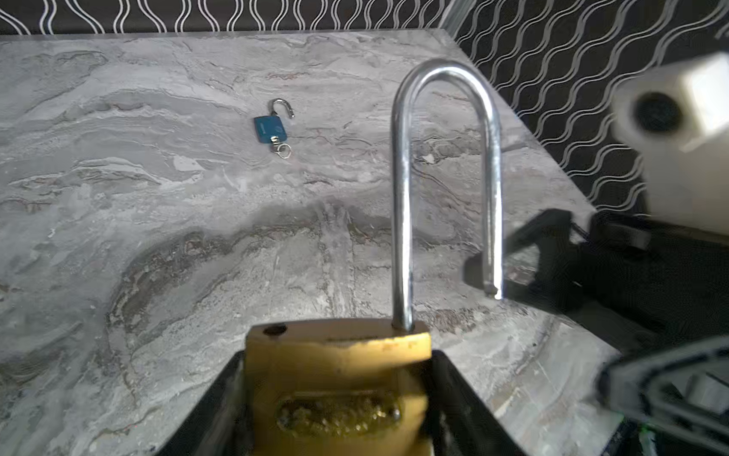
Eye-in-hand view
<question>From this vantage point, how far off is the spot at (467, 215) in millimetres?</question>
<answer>It's about 454 mm away.</answer>
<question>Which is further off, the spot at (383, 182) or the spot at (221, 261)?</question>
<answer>It would be the spot at (383, 182).</answer>
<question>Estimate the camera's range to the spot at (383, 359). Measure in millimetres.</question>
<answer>Maybe 85 mm.</answer>
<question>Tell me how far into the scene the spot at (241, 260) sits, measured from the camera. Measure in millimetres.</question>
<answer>Approximately 304 mm.</answer>
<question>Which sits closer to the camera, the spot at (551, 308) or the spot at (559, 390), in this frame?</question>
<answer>The spot at (551, 308) is closer to the camera.</answer>
